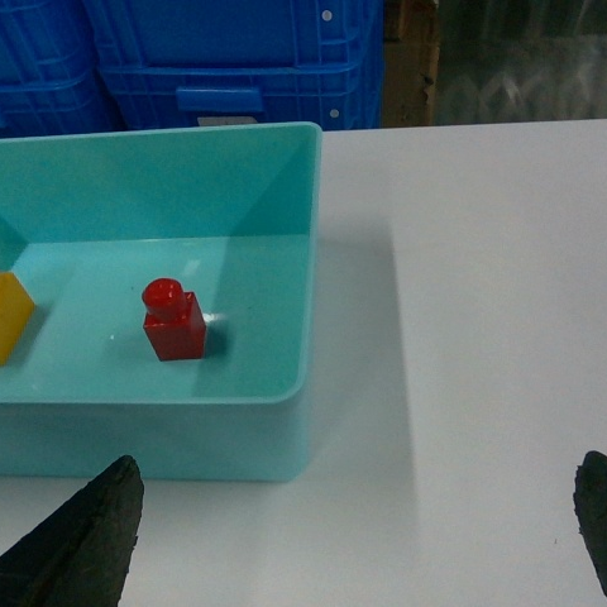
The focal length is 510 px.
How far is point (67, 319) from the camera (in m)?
0.381
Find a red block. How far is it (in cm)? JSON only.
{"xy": [172, 323], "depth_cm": 33.0}
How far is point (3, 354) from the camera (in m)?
0.357
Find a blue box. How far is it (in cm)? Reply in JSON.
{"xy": [273, 431], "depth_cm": 23.7}
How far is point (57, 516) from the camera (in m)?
0.078
